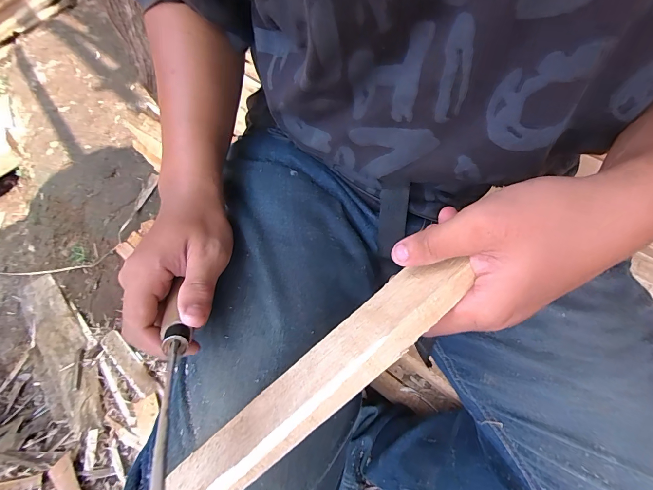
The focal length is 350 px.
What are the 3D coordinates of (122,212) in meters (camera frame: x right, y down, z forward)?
(-0.618, -0.098, 1.052)

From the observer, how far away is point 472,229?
17.0 cm

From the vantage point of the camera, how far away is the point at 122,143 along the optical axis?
4.172ft

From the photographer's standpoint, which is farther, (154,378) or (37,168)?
(37,168)

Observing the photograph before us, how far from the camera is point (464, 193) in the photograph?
0.287 meters

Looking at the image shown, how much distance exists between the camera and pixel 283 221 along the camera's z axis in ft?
0.942

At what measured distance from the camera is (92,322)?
1.010 meters

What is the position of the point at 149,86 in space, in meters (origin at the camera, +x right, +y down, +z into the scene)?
(-0.471, -0.423, 0.923)

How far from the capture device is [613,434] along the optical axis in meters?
0.244

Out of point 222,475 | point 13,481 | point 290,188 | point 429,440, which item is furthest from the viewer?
point 13,481

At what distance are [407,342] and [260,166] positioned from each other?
0.685 ft

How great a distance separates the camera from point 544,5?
15.4cm

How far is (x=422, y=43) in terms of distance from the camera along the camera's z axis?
196 millimetres

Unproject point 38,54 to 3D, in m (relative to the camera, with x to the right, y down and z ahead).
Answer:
(-1.275, -0.843, 1.534)

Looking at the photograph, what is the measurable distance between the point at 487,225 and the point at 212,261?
0.543 feet

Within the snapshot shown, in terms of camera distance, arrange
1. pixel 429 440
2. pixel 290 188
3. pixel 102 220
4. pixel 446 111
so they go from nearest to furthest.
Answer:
pixel 446 111, pixel 290 188, pixel 429 440, pixel 102 220

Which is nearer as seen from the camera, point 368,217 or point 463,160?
point 463,160

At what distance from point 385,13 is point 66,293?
1.262m

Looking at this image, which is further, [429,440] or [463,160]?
[429,440]

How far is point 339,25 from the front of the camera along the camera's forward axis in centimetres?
18.6

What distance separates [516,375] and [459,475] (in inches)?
5.64

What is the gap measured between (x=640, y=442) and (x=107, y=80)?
187.5 centimetres

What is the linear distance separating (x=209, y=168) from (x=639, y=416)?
0.361 metres
